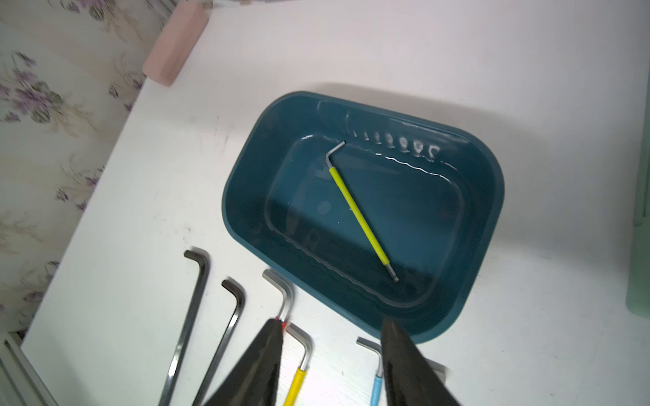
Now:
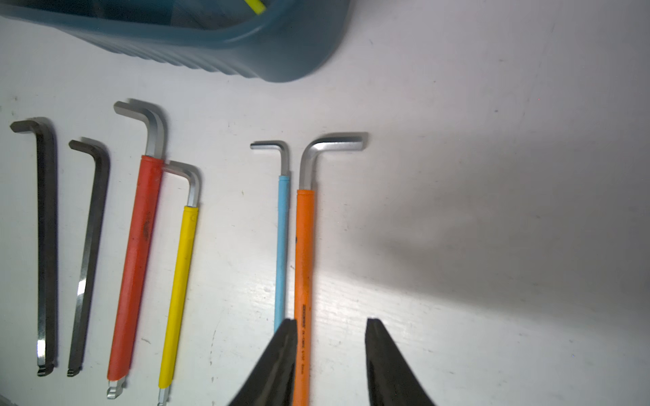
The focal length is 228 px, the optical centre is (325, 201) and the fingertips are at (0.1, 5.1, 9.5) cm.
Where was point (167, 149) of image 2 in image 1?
[290, 313]
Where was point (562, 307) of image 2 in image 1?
out of view
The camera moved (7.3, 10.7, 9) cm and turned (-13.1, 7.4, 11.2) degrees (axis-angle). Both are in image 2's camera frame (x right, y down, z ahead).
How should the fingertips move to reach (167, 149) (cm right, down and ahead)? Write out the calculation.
Same point in image 1: (290, 313)
Lens distortion: small, but non-square pixels can throw off triangulation
Estimated depth: about 18.6 cm
Right of the camera: about -13.0 cm
Down from the camera: about -4.0 cm
Offset = (right, down, depth) - fingertips = (-13.0, -4.0, 18.6) - (0.1, 5.1, 9.5) = (-13.1, -9.1, 9.1) cm
If I closed now, would that point be between the fingertips? no
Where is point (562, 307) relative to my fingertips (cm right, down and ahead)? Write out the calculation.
Same point in image 1: out of view, so can't triangulate
Estimated depth: about 12.3 cm
Right of the camera: about 12.8 cm
Down from the camera: about 5.3 cm
Offset = (right, down, depth) - fingertips = (12.8, 5.3, 12.3) - (0.1, 5.1, 9.5) = (12.7, 0.2, 2.8) cm
If I closed now, would that point be between the fingertips? no
